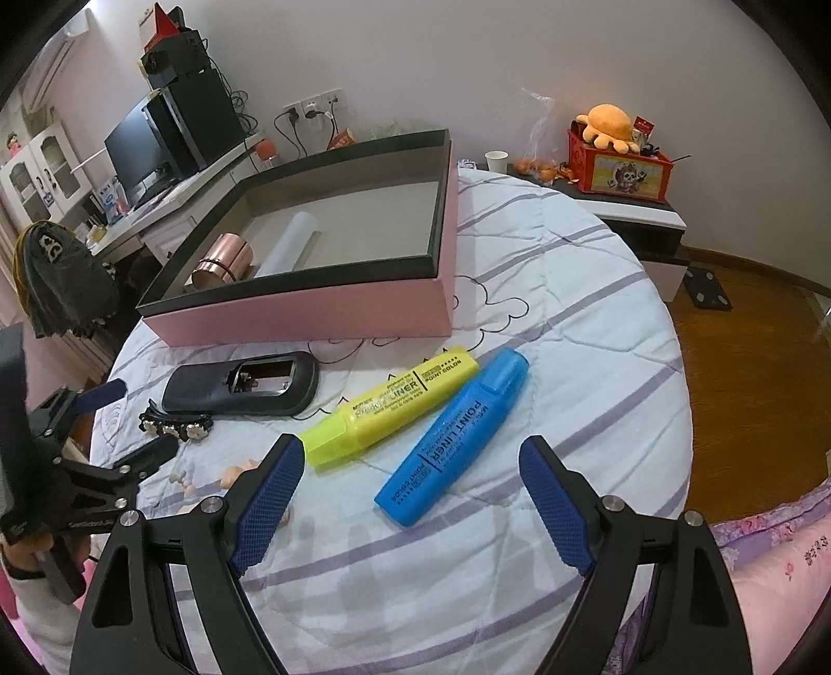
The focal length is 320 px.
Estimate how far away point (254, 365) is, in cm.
20.0
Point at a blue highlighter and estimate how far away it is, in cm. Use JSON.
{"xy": [477, 411], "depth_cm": 14.7}
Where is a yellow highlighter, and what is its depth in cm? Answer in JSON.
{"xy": [359, 422], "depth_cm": 15.6}
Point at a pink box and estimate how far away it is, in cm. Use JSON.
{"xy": [399, 294], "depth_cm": 17.1}
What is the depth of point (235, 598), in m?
0.043
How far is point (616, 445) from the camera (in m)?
0.131
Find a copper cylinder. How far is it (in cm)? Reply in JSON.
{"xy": [229, 258], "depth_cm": 25.0}
